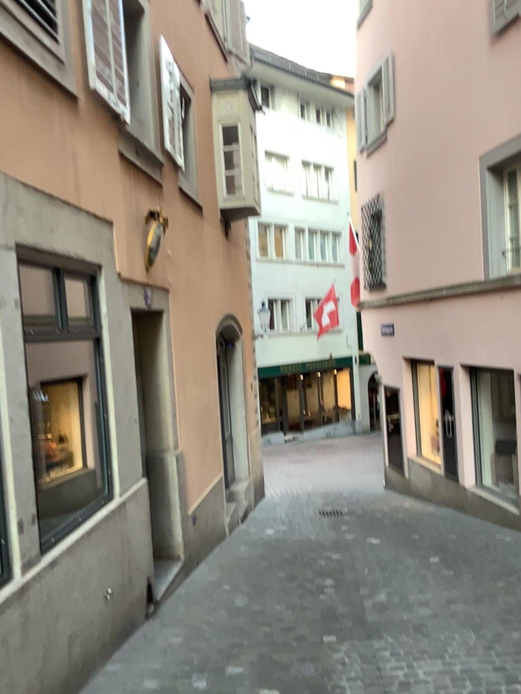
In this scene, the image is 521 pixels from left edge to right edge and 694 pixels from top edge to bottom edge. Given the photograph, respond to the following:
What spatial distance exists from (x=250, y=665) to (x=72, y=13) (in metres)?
4.29

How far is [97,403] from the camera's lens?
4.62 metres

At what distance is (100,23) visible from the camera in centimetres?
490

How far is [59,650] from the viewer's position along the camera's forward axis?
3554mm

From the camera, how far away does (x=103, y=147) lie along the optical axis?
15.7 feet

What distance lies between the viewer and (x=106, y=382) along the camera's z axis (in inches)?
187

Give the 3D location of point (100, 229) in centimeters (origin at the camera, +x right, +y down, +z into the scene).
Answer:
(-112, -83, 469)

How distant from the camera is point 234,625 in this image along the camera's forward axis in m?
4.69

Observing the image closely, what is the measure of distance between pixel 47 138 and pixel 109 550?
263 cm

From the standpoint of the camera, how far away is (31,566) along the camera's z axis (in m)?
3.33

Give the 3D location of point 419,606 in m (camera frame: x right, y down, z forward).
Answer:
(1.18, 1.93, 4.86)

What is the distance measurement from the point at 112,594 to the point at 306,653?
4.39 feet

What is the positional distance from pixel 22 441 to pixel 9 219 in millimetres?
1119

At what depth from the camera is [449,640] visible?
4.21 metres

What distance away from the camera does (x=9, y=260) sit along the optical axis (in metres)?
3.31

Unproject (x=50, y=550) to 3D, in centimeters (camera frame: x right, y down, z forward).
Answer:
(-112, 109, 352)
